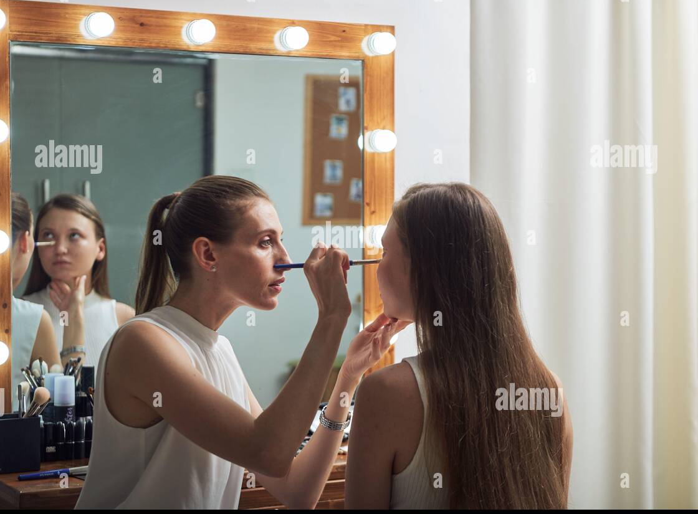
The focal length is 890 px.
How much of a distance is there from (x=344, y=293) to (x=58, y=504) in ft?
2.21

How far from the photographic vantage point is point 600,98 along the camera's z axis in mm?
2226

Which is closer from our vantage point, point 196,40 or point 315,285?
point 315,285

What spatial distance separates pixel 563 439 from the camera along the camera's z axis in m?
1.21

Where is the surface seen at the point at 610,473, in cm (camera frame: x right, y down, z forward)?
(65, 54, 222)

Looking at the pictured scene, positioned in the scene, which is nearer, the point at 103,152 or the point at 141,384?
the point at 141,384

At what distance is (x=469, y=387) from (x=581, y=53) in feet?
4.35

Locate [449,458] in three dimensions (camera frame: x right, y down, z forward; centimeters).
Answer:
(12, 25, 110)

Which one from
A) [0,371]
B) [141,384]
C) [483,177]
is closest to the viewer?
[141,384]

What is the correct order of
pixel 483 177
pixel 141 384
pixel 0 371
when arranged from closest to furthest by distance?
1. pixel 141 384
2. pixel 0 371
3. pixel 483 177

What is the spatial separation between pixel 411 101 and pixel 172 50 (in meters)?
0.58

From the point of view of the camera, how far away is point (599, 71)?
7.29ft

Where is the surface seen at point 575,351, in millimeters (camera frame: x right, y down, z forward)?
(557, 231, 2191)

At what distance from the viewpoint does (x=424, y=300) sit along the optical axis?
3.89 feet

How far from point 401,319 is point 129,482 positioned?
0.45 m

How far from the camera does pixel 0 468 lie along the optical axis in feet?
5.35

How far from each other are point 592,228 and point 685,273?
0.27 meters

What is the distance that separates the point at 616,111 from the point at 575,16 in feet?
0.85

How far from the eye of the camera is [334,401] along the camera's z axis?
1369mm

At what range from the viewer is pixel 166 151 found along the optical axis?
1.88 metres

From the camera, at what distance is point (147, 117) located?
6.12ft

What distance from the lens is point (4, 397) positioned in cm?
176

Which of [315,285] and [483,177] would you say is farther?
[483,177]
